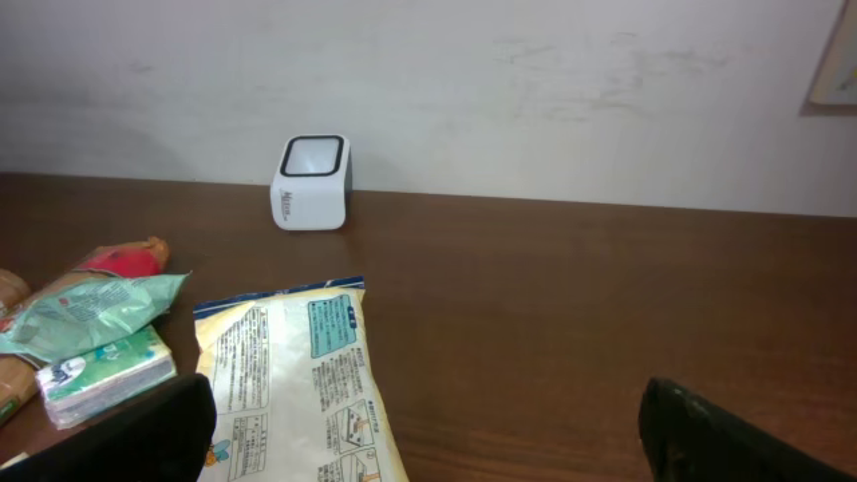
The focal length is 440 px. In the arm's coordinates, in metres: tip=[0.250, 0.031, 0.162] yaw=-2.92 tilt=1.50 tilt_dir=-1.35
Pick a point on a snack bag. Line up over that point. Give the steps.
Snack bag: at (301, 430)
Spot straight below the gripper: below the image
Error right in the image ~ -0.076 m
Error up in the image ~ 0.103 m
Image right, in the arm's axes = (cos(yaw), sin(yaw)) = (cos(-2.92), sin(-2.92)) = (-0.976, -0.220)
Image up, in the arm's axes = (-sin(yaw), cos(yaw)) = (0.220, -0.976)
Move = error right * image right + error up * image up = -0.076 * (-0.976, -0.220) + 0.103 * (0.220, -0.976) = (0.097, -0.084) m
Goal = tip + move = (0.250, 0.031) + (0.097, -0.084) = (0.347, -0.053) m
Length of the move = sqrt(0.097**2 + (-0.084)**2) = 0.128 m
Lined up already (within 0.02 m)? 0.128 >= 0.02, so no
